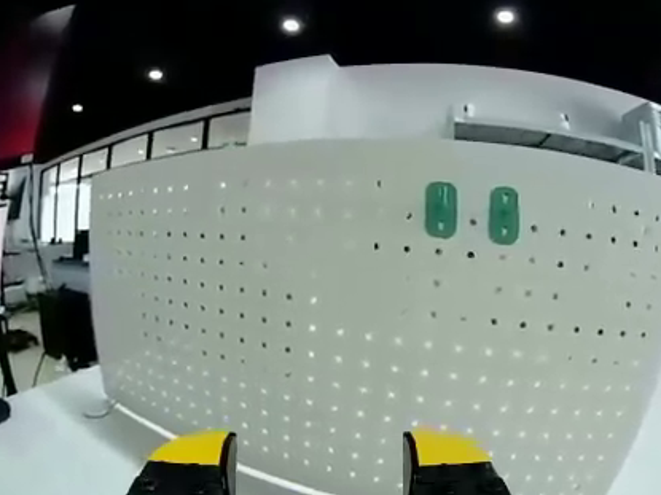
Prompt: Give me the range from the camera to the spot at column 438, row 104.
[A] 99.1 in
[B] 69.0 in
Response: A

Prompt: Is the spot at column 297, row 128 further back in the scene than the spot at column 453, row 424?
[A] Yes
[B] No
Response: A

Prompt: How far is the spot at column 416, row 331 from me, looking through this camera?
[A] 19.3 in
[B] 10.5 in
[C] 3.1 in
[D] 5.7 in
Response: B

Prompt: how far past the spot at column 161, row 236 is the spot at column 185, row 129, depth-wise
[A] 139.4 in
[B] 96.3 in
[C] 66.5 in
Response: A

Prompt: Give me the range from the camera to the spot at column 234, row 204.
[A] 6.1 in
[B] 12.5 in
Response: B

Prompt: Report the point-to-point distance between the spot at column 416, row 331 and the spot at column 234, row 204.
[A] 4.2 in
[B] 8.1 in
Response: B

